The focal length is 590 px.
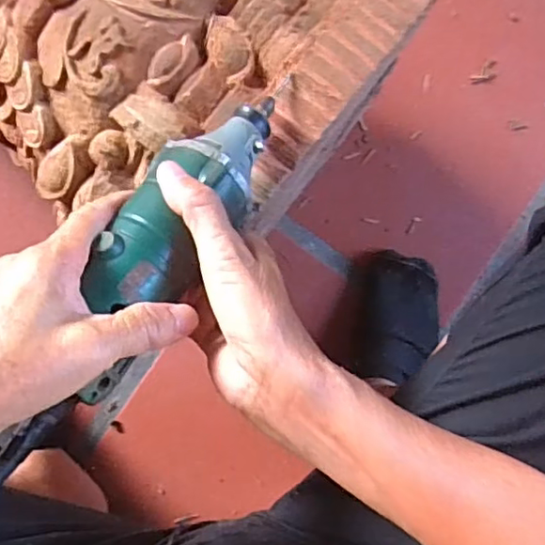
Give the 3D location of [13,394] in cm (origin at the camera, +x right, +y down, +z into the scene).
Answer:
(-10.4, 5.1, 25.1)

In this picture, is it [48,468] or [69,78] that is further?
[48,468]

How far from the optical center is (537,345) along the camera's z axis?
0.909ft

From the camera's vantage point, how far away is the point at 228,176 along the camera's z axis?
336mm

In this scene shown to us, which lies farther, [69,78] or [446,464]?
[69,78]

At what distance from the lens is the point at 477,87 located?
2.064ft

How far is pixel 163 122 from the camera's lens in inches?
15.99

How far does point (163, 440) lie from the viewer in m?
0.61

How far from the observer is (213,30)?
0.41m

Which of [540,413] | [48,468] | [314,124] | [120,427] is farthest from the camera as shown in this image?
[120,427]

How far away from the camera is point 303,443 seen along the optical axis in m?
0.30

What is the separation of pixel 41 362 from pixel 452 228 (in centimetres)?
47.7

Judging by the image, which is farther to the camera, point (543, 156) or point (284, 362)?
point (543, 156)

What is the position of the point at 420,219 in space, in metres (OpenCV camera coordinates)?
(0.159, -0.056, 0.627)

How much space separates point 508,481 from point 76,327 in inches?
8.56

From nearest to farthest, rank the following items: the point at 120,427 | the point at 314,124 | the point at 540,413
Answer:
the point at 540,413 < the point at 314,124 < the point at 120,427

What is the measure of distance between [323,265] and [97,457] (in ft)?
0.98

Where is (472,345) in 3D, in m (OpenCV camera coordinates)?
(0.110, 0.040, 0.312)

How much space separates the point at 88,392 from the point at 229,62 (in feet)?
0.77

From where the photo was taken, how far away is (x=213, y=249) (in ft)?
1.00

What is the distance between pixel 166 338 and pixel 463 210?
43.3cm

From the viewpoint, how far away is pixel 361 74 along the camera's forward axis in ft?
1.31

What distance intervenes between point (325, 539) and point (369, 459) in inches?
5.20
